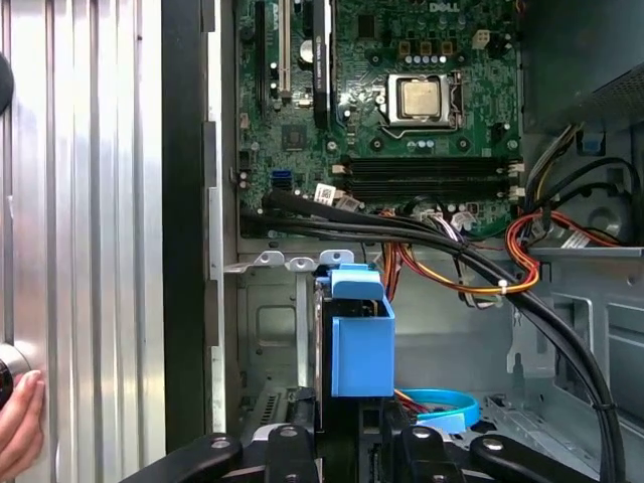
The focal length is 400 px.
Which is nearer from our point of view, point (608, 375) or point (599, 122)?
point (608, 375)

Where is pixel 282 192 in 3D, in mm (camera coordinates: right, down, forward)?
(-28, -38, 281)

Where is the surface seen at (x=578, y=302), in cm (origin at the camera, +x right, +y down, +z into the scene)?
(17.6, 3.8, 27.1)

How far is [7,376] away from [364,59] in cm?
40.9

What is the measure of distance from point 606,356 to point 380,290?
20.1cm

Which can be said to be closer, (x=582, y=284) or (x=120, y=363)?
(x=582, y=284)

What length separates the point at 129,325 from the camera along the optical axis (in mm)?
355

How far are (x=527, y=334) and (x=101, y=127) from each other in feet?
1.317

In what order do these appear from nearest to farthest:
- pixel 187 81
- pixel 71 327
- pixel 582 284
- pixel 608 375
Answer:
pixel 187 81, pixel 608 375, pixel 582 284, pixel 71 327

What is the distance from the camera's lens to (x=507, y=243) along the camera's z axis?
1.017ft

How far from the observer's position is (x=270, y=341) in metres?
0.352

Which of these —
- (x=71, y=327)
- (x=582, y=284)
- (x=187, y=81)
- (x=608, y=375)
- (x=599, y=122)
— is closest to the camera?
(x=187, y=81)

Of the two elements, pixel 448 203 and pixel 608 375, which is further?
pixel 448 203

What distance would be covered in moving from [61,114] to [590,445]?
0.496m

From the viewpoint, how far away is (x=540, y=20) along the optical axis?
1.067ft

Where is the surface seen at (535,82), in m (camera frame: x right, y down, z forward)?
(0.181, -0.140, 0.334)

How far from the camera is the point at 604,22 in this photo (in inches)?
9.93

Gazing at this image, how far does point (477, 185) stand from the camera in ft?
1.107

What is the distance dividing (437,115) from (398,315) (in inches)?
6.97

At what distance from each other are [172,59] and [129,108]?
20.7 cm

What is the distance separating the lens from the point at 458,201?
0.336 meters

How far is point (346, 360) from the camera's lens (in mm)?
124

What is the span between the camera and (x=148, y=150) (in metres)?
0.358
